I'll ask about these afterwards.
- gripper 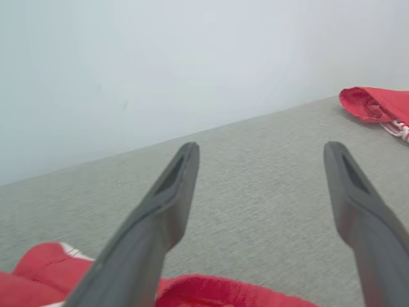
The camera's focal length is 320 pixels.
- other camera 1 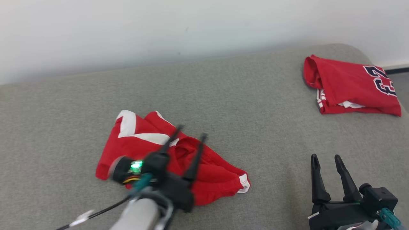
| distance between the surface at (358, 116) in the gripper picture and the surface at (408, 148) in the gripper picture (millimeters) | 86 |
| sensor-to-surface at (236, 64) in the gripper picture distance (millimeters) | 587 |
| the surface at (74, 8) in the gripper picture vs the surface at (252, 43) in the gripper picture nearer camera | surface at (74, 8) in the gripper picture |
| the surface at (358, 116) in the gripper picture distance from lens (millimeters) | 427 |
